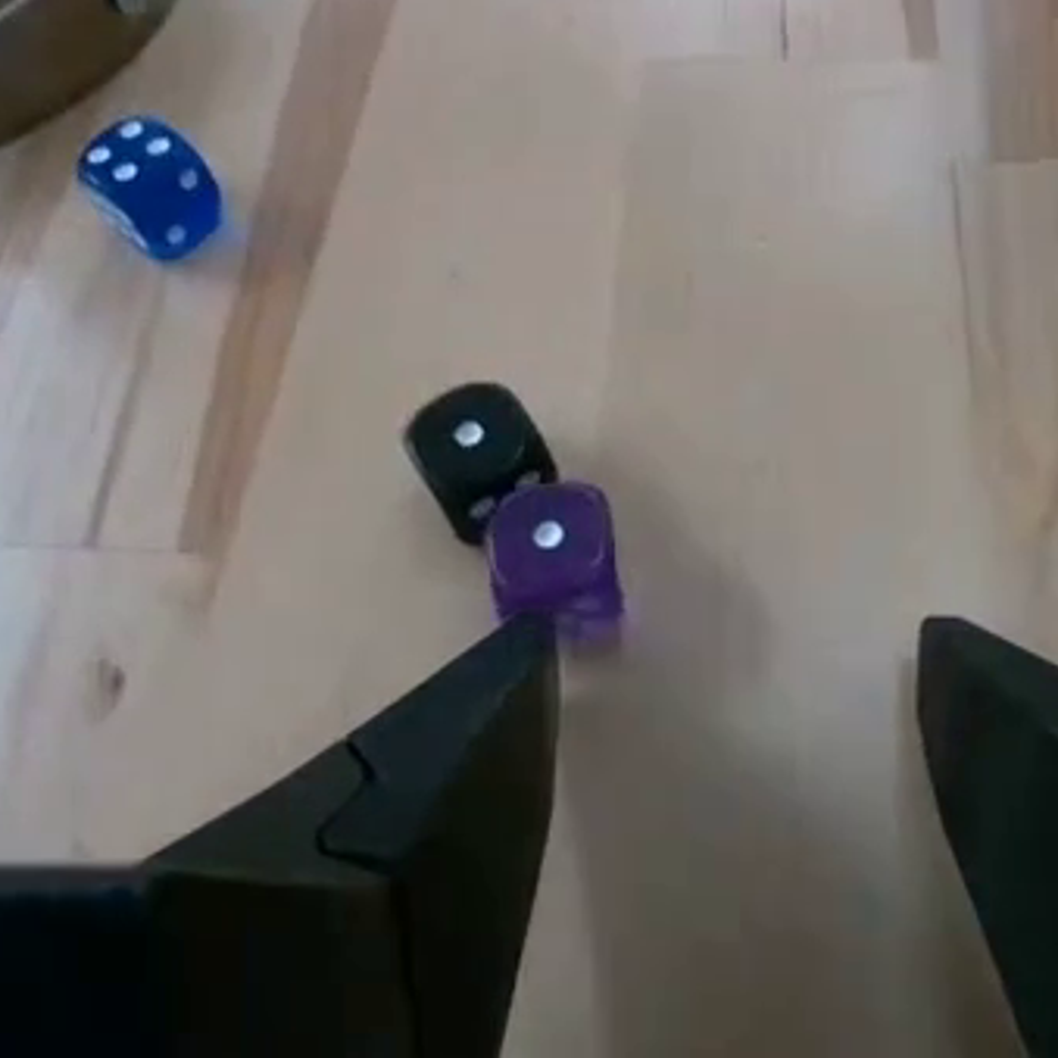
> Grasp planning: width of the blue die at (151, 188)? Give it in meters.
About 0.014 meters
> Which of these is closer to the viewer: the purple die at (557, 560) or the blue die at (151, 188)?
The purple die
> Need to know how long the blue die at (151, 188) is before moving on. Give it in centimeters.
About 2.0 centimeters
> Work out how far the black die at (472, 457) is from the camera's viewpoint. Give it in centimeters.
About 11.0 centimeters
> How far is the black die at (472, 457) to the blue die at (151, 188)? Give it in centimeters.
About 6.6 centimeters
